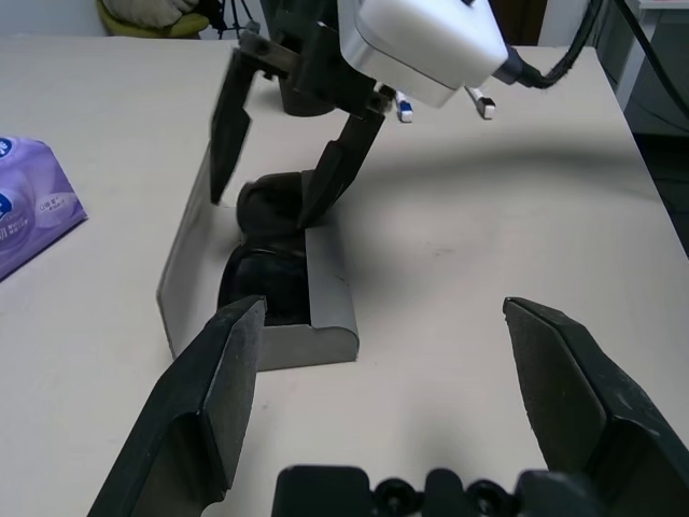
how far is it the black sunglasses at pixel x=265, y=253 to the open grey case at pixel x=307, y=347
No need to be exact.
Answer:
Approx. 63mm
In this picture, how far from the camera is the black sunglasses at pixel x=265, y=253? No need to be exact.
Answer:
Approx. 231mm
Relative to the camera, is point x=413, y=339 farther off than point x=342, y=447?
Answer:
Yes
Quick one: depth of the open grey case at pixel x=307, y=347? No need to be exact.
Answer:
Approx. 194mm
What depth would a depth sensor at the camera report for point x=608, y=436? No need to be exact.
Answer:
Approx. 72mm
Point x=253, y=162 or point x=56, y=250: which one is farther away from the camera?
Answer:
Point x=253, y=162
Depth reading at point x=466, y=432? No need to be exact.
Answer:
Approx. 170mm
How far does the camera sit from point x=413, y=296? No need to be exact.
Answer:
Approx. 233mm
